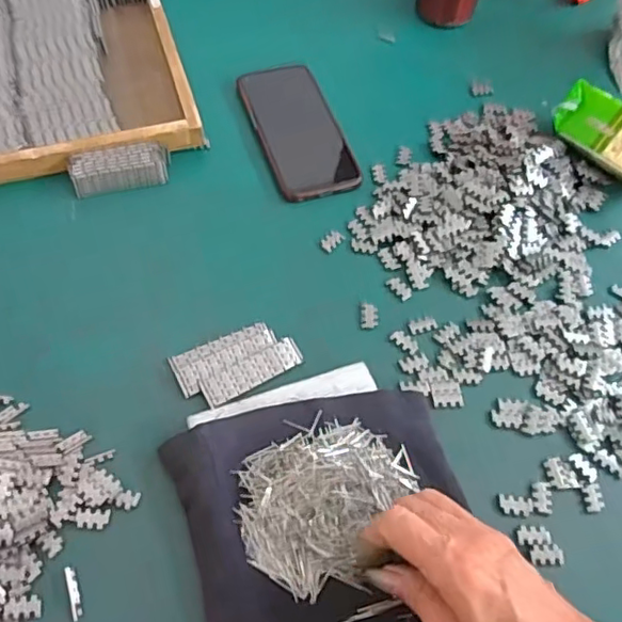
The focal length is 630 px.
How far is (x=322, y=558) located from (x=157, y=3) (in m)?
0.557

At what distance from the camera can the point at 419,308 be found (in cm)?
51.4

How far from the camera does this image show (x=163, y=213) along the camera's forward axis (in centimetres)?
53.9

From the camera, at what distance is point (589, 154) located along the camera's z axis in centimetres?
59.3

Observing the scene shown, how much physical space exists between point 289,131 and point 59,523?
38.1cm

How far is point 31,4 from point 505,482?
626 mm

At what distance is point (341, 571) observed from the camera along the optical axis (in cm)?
39.3

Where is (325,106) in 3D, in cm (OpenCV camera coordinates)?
(1.1, -19.8, 60.6)

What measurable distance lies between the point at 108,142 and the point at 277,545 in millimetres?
362

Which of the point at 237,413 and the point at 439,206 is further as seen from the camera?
the point at 439,206

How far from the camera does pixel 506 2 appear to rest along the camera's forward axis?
0.747 meters

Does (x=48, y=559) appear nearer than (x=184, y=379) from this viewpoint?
Yes

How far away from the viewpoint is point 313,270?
1.719 ft

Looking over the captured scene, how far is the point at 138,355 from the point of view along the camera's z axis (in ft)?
1.531

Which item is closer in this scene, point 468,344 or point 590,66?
point 468,344

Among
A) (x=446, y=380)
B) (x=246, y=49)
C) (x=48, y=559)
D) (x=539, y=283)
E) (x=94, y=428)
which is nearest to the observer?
(x=48, y=559)

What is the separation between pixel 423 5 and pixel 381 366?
0.433m

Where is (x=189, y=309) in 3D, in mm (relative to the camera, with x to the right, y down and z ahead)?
(-100, -1, 495)

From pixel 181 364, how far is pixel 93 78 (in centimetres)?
30.2

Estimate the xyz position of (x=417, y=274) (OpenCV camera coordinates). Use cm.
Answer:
(8.5, -3.0, 52.8)

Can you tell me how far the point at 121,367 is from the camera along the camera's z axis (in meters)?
0.460

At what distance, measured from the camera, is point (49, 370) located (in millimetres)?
452

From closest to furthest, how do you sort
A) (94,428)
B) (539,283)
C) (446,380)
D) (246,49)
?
(94,428)
(446,380)
(539,283)
(246,49)
